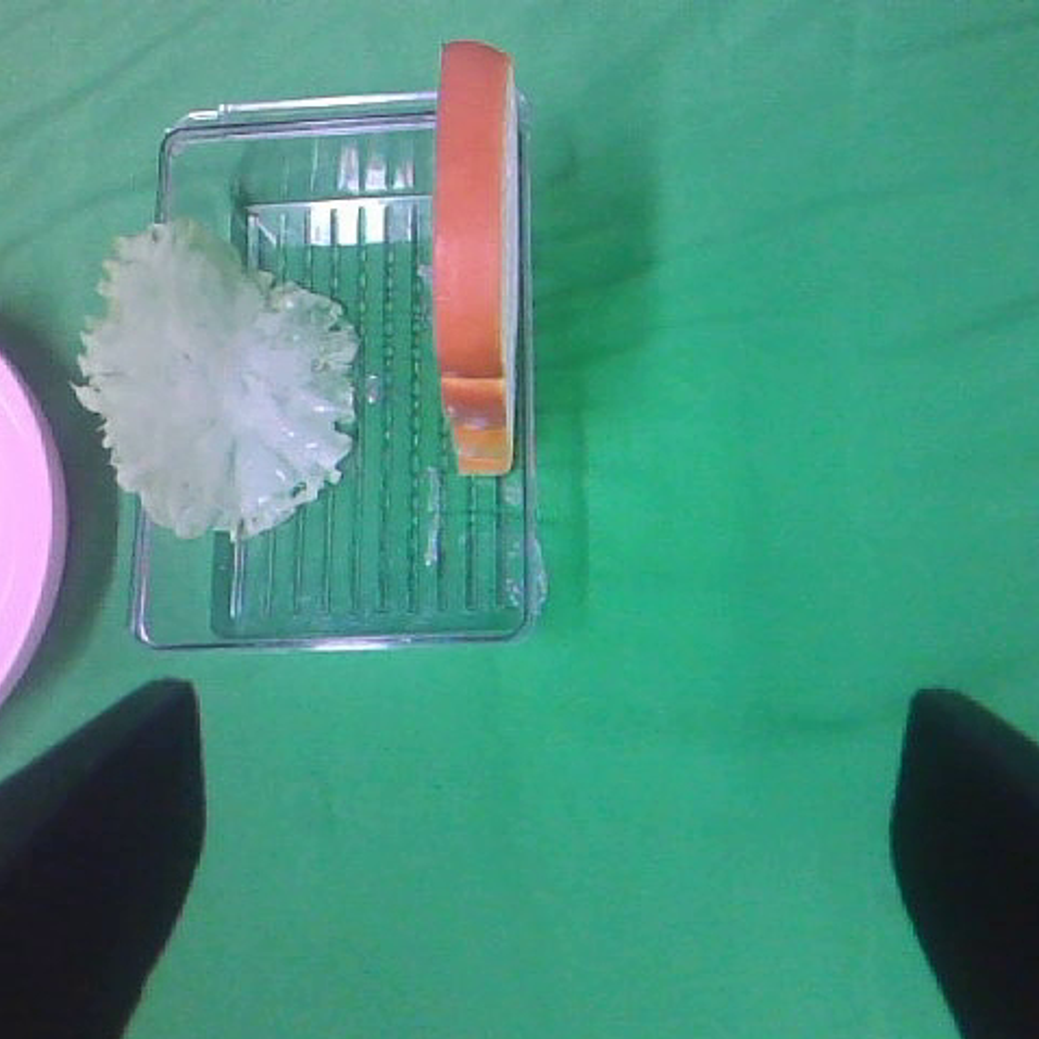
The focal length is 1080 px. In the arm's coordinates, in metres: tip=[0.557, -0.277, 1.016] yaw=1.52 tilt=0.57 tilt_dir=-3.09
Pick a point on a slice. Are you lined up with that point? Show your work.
Slice: at (479, 164)
Where the gripper would land: (584, 726)
Gap right in the image ≈ -0.025 m
Gap up in the image ≈ 0.147 m
Image right, in the arm's axes = (cos(yaw), sin(yaw)) = (cos(1.52), sin(1.52)) = (0.051, 0.999)
Image up, in the arm's axes = (-sin(yaw), cos(yaw)) = (-0.999, 0.051)
Move = gap right * image right + gap up * image up = -0.025 * (0.051, 0.999) + 0.147 * (-0.999, 0.051) = (-0.148, -0.017) m
New position = tip + move = (0.557, -0.277) + (-0.148, -0.017) = (0.409, -0.294) m
Length of the move = sqrt((-0.148)^2 + (-0.017)^2) = 0.149 m
Lined up (within 0.02 m)? 0.149 >= 0.02, so no
